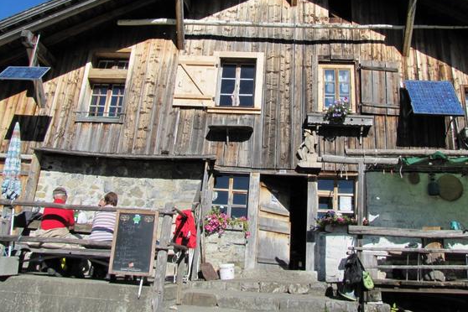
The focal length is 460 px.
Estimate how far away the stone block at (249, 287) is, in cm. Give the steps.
Endpoints: (241, 286), (259, 287)
Physical size ≈ 30.2 cm
Apparent size = √((259 − 241)² + (287 − 286)²) = 18 px
Depth = focal length × physical size ÷ apparent size = 460 × 30.2 ÷ 18 = 771.8 cm
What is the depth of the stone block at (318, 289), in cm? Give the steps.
Endpoints: (309, 287), (328, 287)
Physical size ≈ 30.9 cm
Apparent size = 328 − 309 = 19 px
Depth = focal length × physical size ÷ apparent size = 460 × 30.9 ÷ 19 = 748.1 cm
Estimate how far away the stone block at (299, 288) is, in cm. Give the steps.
Endpoints: (287, 288), (309, 289)
Physical size ≈ 37.7 cm
Apparent size = √((309 − 287)² + (289 − 288)²) = 22 px
Depth = focal length × physical size ÷ apparent size = 460 × 37.7 ÷ 22 = 788.3 cm
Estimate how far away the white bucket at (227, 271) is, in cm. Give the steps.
Endpoints: (227, 263), (227, 280)
Physical size ≈ 32.0 cm
Apparent size = 280 − 263 = 17 px
Depth = focal length × physical size ÷ apparent size = 460 × 32.0 ÷ 17 = 865.9 cm
